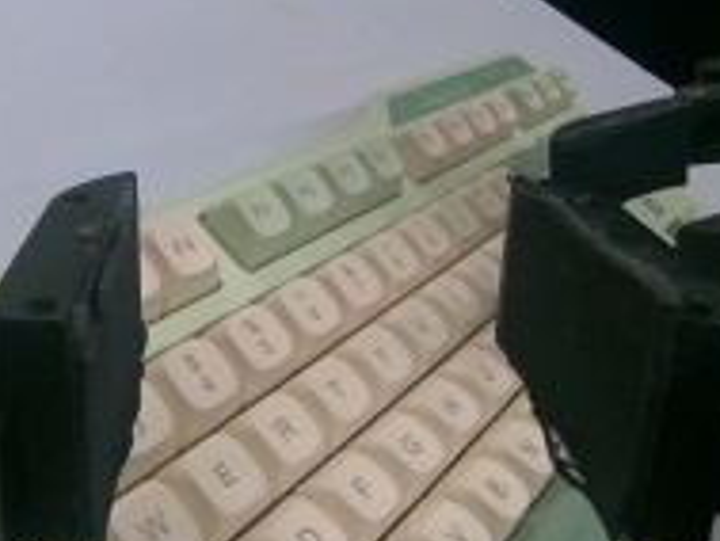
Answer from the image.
What depth does the camera see the letter keys at <329, 440> at?
Approximately 17.8 centimetres
Identify whichever of the surface at <619, 234> and the surface at <641, 127> lies farther from the camera.
The surface at <641, 127>
Determine whether the surface at <169, 1> is positioned at a distance of less than 80 centimetres from the camera. Answer yes or no.
Yes
How far is the surface at <664, 356> from me, looking through this camera?
Approximately 7.4 centimetres
Checking: how far is the surface at <360, 131> from my camera right now?
Approximately 27.6 centimetres
Compare the surface at <173, 371> with the surface at <405, 299>: which one is closer to the camera?
The surface at <173, 371>
